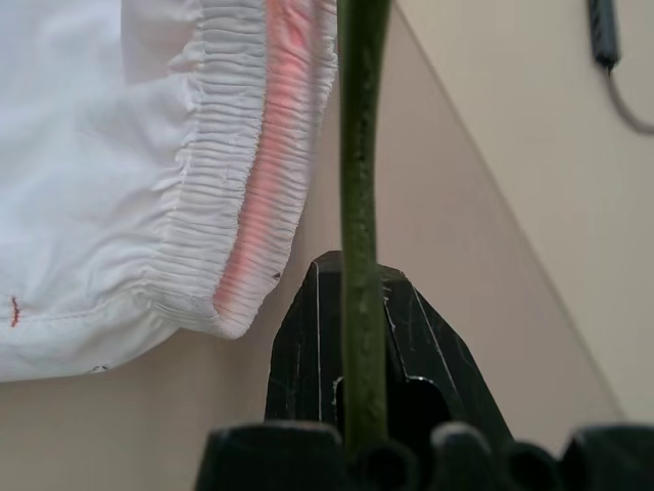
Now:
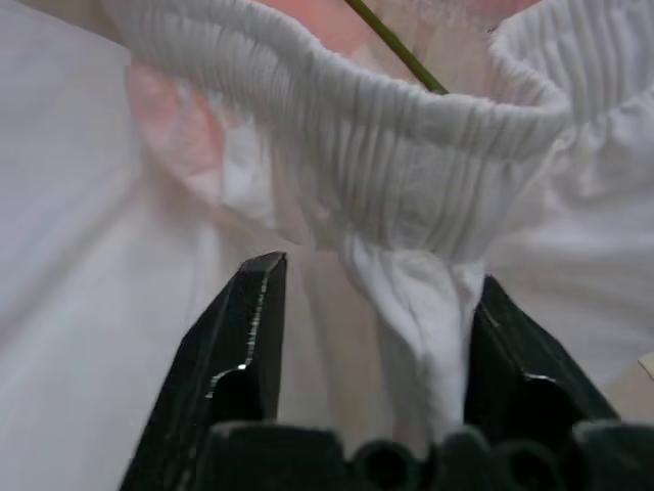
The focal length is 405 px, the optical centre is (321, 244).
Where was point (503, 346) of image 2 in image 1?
on the gripper
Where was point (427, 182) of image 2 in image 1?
moved
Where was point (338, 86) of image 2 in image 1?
moved
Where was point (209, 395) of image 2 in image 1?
on the gripper
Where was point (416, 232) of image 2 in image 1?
moved
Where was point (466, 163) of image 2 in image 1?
moved
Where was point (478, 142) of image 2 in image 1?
moved
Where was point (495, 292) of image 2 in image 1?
on the gripper
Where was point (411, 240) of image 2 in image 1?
moved
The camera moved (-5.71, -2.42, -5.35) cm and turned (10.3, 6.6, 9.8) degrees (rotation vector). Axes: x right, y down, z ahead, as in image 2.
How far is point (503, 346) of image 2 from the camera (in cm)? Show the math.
In image 1: it moves with the camera, so can't triangulate
Estimated depth ≈ 6.4 cm
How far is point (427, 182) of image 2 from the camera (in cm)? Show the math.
In image 1: it moved, so can't triangulate
Estimated depth ≈ 6.6 cm
